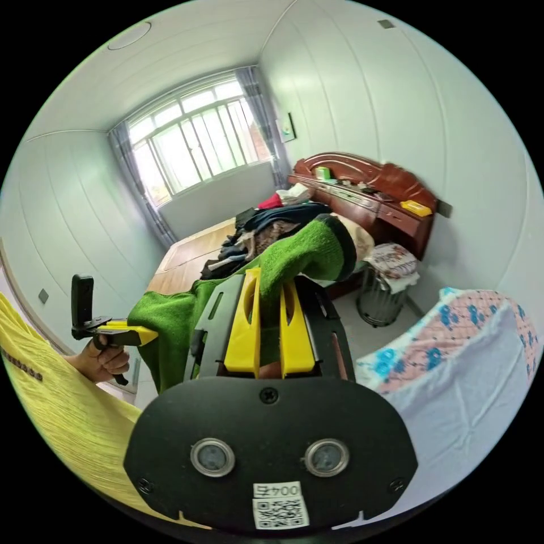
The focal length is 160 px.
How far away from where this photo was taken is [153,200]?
2415mm

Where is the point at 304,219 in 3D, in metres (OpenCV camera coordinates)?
(0.172, -0.292, 0.794)

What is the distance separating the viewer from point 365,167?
987 mm

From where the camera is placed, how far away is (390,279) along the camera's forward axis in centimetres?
80.5

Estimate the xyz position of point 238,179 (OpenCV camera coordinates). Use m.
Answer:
(-0.598, -1.746, 2.548)

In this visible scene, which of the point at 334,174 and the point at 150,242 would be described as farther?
the point at 150,242

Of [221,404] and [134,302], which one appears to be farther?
[134,302]

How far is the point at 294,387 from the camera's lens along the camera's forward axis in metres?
0.05

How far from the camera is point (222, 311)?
0.08 m

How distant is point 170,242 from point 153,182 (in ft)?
4.33

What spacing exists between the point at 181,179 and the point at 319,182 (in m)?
2.51

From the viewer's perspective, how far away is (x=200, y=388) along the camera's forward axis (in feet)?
0.15

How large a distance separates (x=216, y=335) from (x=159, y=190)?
352.8cm

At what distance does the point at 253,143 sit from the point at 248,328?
3.17m

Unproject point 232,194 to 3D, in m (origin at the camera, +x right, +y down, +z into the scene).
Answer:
(-0.745, -1.511, 2.701)

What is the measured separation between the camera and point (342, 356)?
6.2cm

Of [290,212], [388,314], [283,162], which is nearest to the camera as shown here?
[290,212]

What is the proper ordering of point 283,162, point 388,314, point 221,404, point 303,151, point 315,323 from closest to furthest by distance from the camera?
point 221,404, point 315,323, point 388,314, point 303,151, point 283,162

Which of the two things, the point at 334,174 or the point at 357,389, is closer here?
the point at 357,389

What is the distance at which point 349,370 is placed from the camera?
2.22 inches

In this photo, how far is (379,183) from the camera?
906 mm

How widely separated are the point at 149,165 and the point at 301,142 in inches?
106.31

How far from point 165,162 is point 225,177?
48.03 inches
